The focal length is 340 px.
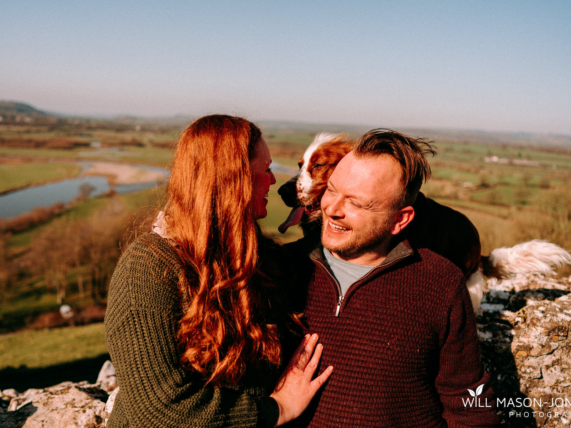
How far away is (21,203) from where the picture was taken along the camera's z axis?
51243 mm

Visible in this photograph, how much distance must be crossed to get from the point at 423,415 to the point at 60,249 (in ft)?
115

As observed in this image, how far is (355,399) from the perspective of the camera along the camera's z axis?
201 centimetres

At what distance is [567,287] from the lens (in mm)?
3737

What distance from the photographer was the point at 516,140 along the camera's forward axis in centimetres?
6535

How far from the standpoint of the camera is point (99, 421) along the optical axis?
2.49m

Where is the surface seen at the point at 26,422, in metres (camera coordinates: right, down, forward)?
(-1.89, 1.53, 2.45)

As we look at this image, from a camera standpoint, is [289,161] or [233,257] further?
[289,161]

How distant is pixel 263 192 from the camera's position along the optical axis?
2.04 meters

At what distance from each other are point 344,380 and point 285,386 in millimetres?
354

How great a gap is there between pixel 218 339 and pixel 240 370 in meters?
0.25

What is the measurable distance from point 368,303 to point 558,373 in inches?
69.6

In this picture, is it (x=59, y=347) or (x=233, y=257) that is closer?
(x=233, y=257)

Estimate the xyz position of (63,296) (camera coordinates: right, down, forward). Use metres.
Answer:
(-18.50, 6.90, 28.03)

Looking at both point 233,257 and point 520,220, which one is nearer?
point 233,257

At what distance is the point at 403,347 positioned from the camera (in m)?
2.03

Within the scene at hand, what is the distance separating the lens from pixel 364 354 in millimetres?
2041

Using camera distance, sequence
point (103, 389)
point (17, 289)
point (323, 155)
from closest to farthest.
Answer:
1. point (103, 389)
2. point (323, 155)
3. point (17, 289)

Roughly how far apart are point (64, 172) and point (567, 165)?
76.9m

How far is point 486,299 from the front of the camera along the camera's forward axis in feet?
12.1

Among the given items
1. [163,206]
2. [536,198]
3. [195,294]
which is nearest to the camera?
[195,294]

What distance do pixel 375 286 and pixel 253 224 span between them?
34.9 inches

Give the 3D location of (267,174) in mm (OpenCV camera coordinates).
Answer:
(-111, -235, 2038)
